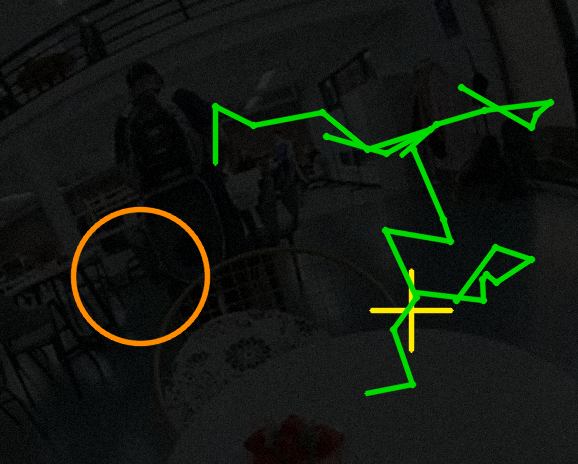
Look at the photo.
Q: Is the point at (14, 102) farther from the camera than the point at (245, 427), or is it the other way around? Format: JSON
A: {"result": "point at (14, 102)"}
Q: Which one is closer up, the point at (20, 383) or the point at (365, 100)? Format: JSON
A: {"result": "point at (20, 383)"}
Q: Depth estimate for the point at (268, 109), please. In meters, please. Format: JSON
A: {"result_m": 6.42}
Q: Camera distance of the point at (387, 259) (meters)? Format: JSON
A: {"result_m": 3.05}
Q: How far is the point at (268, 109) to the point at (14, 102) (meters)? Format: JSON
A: {"result_m": 4.22}
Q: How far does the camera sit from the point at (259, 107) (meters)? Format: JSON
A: {"result_m": 6.38}
